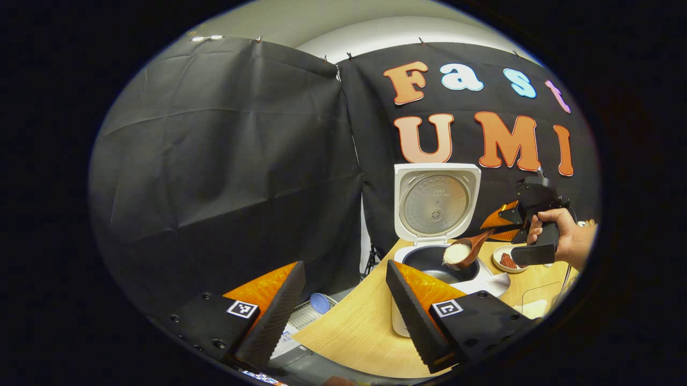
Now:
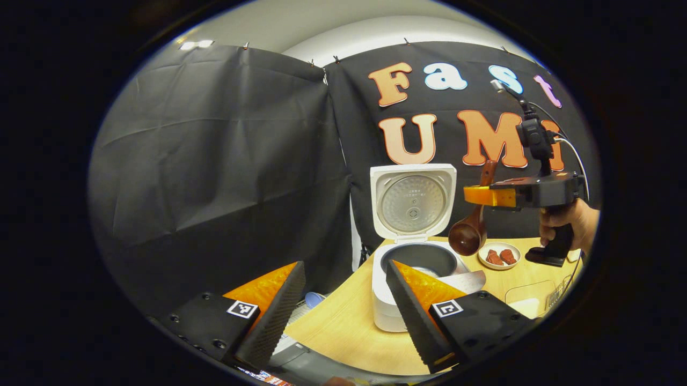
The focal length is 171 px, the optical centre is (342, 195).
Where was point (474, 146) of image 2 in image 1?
[490, 147]
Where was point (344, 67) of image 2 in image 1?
[358, 65]
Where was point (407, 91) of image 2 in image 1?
[424, 90]
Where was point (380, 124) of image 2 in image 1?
[396, 122]
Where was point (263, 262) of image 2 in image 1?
[271, 263]
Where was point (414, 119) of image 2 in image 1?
[431, 118]
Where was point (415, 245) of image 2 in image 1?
[435, 247]
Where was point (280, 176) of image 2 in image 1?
[292, 172]
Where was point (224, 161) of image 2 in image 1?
[233, 154]
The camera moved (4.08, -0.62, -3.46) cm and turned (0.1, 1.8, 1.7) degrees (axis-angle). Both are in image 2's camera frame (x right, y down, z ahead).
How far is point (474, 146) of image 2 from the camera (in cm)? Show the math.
Same point in image 1: (490, 147)
Lens distortion: too large to triangulate
Depth ~ 60.1 cm
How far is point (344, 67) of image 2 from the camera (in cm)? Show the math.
Same point in image 1: (358, 65)
Lens distortion: too large to triangulate
Depth ~ 93.7 cm
